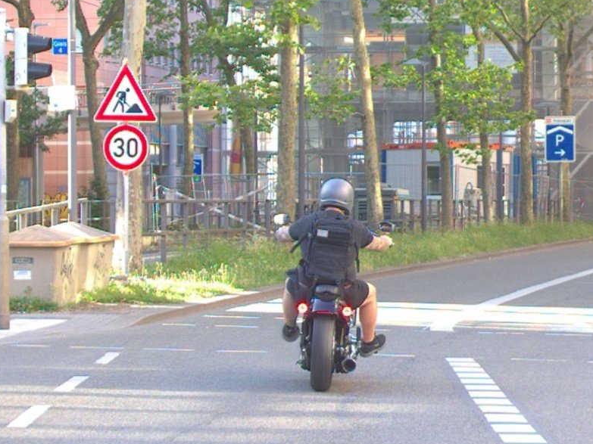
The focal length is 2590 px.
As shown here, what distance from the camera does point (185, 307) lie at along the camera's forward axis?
29.7 metres

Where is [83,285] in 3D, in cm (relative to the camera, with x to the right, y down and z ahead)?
(-244, 72, 2987)

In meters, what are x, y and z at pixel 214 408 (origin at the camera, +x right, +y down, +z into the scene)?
(-0.56, 1.26, 17.62)

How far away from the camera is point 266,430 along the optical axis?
52.8ft

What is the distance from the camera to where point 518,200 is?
75797 mm

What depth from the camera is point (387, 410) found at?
17679mm

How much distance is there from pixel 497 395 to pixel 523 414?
1689 millimetres

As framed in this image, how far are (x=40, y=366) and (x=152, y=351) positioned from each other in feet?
7.61

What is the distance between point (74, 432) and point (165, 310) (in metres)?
13.5

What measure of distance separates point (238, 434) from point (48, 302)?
14256mm

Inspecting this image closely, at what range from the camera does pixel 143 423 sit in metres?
16.5

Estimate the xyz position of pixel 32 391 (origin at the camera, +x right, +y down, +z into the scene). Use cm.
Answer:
(-191, 121, 1874)

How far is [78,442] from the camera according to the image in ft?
50.3

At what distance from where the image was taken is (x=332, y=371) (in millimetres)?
18524

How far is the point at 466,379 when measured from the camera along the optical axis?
68.4 ft

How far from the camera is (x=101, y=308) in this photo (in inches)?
1171
